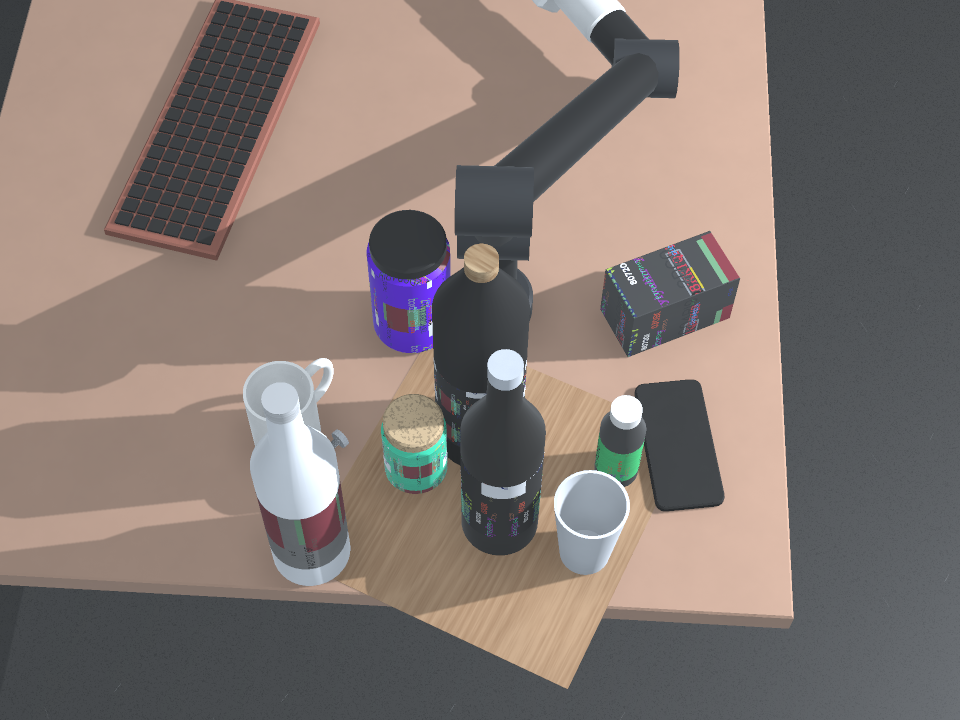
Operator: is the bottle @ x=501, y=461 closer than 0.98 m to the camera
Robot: no
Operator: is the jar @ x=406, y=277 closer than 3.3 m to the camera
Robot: yes
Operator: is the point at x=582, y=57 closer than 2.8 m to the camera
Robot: yes
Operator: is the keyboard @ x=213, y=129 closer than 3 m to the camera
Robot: yes
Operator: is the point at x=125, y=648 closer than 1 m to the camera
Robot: no
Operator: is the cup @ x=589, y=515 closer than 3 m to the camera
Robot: yes
